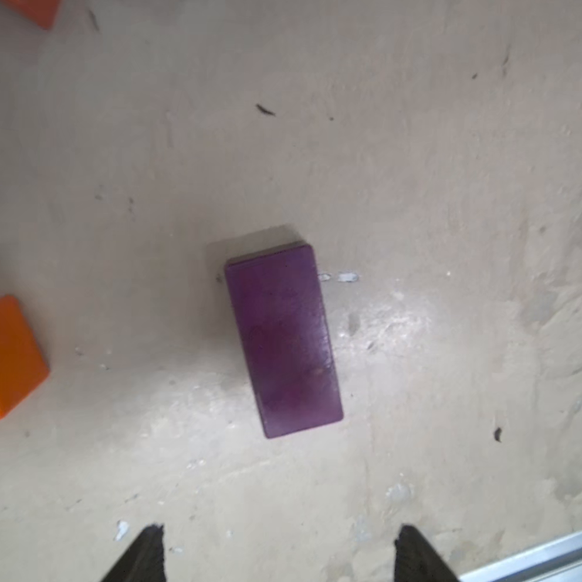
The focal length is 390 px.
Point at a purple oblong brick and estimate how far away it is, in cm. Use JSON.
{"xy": [283, 338], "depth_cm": 12.7}
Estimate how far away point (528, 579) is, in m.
0.179
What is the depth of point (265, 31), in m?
0.118
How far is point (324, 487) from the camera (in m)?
0.159
